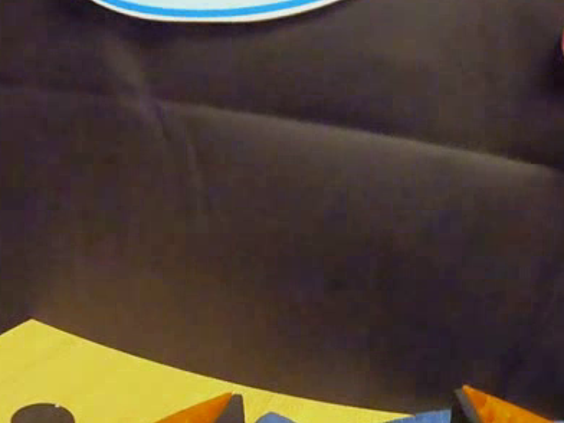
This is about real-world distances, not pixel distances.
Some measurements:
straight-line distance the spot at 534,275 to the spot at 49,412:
37.9cm
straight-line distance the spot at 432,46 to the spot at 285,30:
8.7cm
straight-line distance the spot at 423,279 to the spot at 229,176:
14.5cm
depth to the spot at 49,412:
30.3cm
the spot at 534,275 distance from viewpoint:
26.2cm
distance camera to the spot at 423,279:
28.1cm
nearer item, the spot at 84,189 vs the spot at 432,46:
the spot at 432,46
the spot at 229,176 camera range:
29.0cm
